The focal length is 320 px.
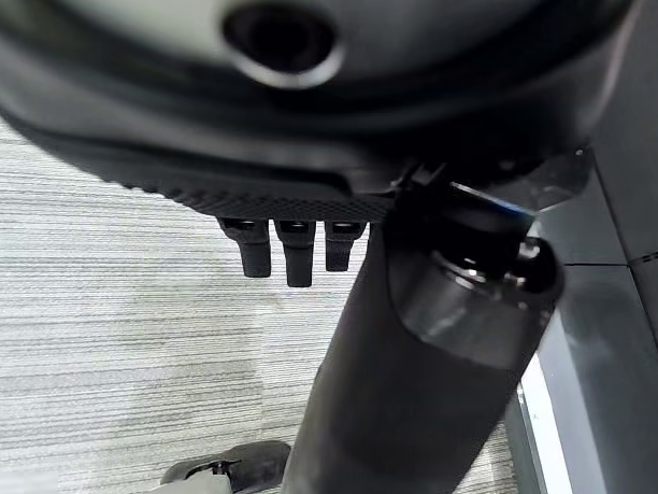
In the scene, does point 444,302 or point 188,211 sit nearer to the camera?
point 444,302

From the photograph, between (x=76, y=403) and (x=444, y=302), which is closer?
(x=444, y=302)

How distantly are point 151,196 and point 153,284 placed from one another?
0.174 metres

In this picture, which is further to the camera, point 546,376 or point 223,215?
point 546,376

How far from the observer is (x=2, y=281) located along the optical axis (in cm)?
55.5

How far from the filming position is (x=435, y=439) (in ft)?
0.287

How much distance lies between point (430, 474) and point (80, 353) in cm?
63.7

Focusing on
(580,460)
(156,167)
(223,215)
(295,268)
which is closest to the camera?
(156,167)

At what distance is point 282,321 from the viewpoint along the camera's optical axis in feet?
2.042

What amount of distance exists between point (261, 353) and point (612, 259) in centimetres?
71.3

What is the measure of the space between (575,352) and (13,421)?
0.917m

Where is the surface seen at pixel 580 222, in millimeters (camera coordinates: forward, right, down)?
(628, 505, -50)

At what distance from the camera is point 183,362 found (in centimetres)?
57.1

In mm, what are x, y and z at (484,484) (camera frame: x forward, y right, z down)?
(606, 307, 469)

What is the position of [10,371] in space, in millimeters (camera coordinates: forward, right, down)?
(519, -493, 194)

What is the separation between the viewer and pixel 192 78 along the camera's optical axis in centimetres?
5.6

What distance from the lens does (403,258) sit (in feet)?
0.264

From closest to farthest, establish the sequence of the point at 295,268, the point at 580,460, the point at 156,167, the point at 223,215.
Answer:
the point at 156,167, the point at 223,215, the point at 295,268, the point at 580,460

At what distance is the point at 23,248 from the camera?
0.577m

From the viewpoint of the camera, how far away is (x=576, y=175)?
0.233 feet

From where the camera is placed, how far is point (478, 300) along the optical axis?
74mm

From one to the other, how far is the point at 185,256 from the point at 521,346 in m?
0.632

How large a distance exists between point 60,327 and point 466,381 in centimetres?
67.4
